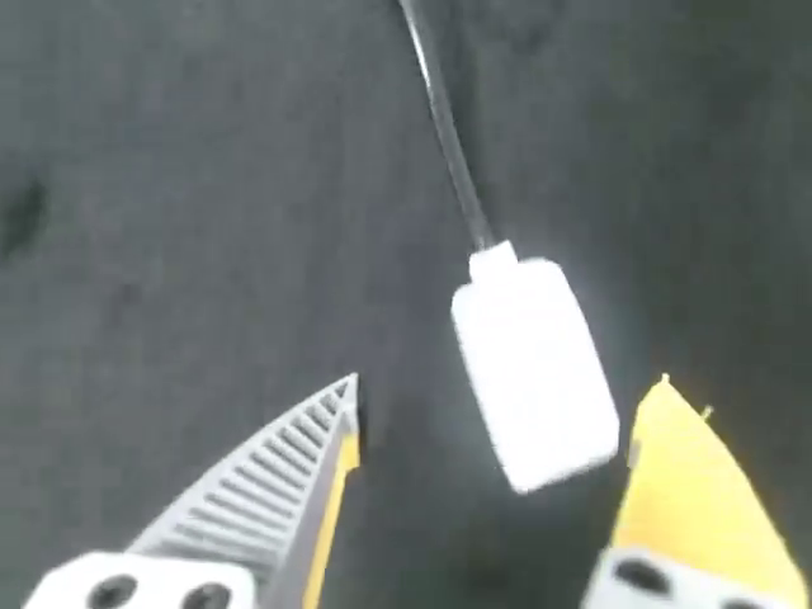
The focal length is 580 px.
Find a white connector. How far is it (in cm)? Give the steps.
Pixel: (537, 377)
Edge pixels: (491, 247), (571, 474)
Span in the image = √((571 − 491)² + (474 − 247)²) = 241 px
Physical span ≈ 6.1 cm
Distance from the camera = focal length × physical span ÷ span in the image = 580 × 6.1 ÷ 241 = 14.7 cm
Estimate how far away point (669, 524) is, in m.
0.08
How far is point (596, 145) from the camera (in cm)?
14.9
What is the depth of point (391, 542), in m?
0.17
